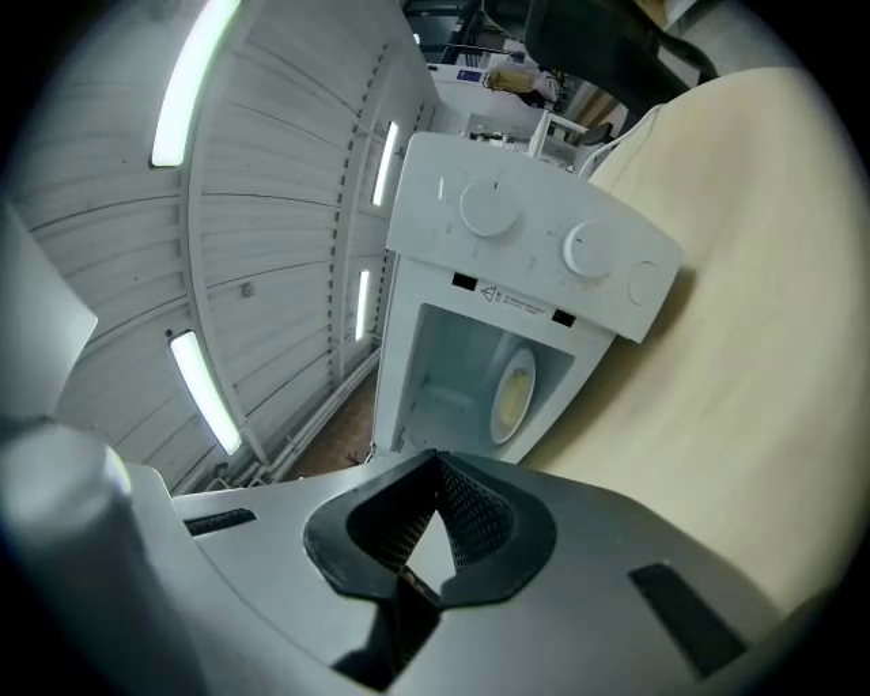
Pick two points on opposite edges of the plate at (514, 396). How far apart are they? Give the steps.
True size ≈ 15.3 cm
Edge pixels: (497, 444), (528, 349)
Size in pixels = √((528 - 497)² + (444 - 349)²) = 100 px
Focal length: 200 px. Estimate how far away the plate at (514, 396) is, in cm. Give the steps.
Distance from the camera = focal length · true size / size in pixels = 200 · 15.3 / 100 = 30.6 cm
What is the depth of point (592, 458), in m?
0.182
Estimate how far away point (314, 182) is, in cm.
174.9
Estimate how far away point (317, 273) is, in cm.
237.6
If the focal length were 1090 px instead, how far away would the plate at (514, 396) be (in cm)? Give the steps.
Distance from the camera = focal length · true size / size in pixels = 1090 · 15.3 / 100 = 166.8 cm
